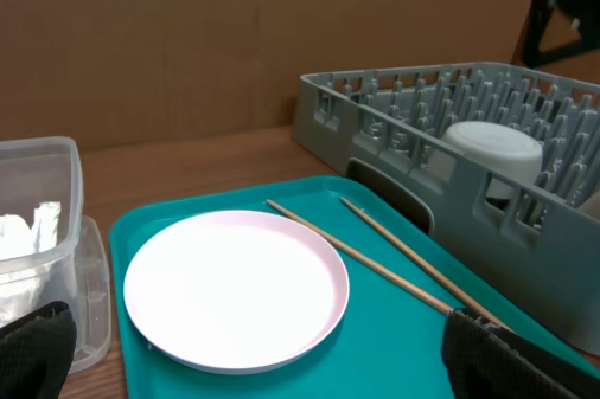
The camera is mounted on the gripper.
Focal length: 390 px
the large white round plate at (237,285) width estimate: 18.1 cm
